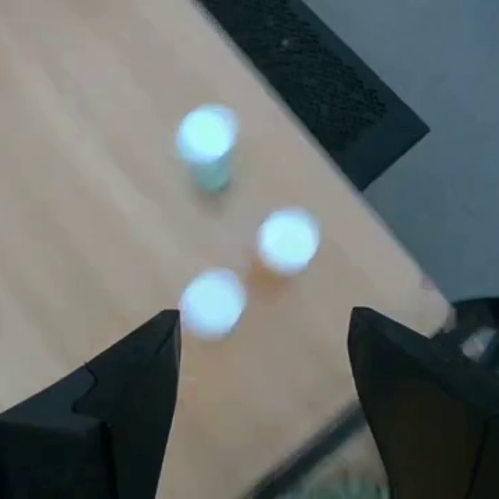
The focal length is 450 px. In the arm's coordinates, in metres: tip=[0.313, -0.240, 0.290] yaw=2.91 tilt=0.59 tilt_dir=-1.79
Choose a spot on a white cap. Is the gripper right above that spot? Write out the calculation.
White cap: pixel (214, 295)
Spot straight below the gripper: (248, 344)
Gap right in the picture ≈ -0.017 m
Gap up in the picture ≈ 0.019 m
Picture right, in the arm's axes = (cos(yaw), sin(yaw)) = (cos(2.91), sin(2.91)) = (-0.973, 0.230)
Picture up, in the arm's axes = (-sin(yaw), cos(yaw)) = (-0.230, -0.973)
Move = gap right · picture right + gap up · picture up = -0.017 · (-0.973, 0.230) + 0.019 · (-0.230, -0.973) = (0.012, -0.022) m
New position = tip + move = (0.313, -0.240) + (0.012, -0.022) = (0.325, -0.262) m
Length of the move = √(0.012² + (-0.022)²) = 0.025 m
Lined up (within 0.02 m)? 0.025 ≥ 0.02, so no
